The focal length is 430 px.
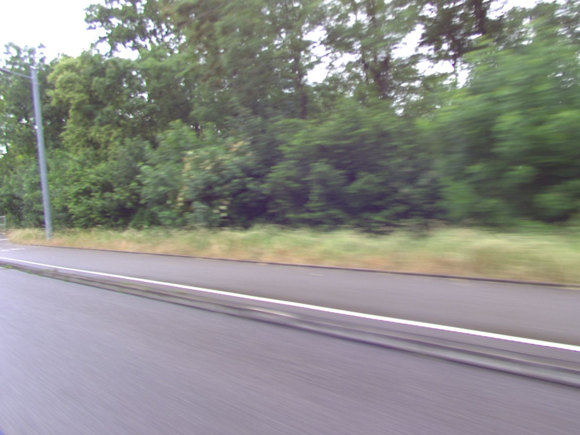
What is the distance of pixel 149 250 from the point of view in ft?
49.2

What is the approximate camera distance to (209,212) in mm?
14680

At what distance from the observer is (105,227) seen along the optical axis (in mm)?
21794

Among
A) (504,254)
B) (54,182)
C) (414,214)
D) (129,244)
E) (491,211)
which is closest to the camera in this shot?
(504,254)

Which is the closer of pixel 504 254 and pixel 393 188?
pixel 504 254

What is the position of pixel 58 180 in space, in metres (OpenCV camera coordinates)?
(-13.67, -2.15, 26.65)

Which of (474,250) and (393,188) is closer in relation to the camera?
(474,250)

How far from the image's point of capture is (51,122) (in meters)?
34.8

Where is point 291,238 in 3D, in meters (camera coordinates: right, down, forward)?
(0.07, 0.53, 11.39)

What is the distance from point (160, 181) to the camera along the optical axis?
1677cm

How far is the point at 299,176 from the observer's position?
13065 millimetres

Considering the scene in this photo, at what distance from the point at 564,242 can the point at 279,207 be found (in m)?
9.10

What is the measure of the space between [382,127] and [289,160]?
4.46 m

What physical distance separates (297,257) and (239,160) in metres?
5.71

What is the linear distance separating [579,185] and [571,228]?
3.20 feet

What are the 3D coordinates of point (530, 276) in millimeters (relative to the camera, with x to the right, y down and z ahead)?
(3837, 922, 6517)

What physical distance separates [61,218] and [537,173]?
80.2ft

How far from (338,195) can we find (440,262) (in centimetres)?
607

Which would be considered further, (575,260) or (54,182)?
(54,182)

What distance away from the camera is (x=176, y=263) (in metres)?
12.0

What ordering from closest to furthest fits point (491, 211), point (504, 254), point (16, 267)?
point (504, 254) → point (491, 211) → point (16, 267)

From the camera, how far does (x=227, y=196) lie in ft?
49.2

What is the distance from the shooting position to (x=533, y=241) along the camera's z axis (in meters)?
6.92
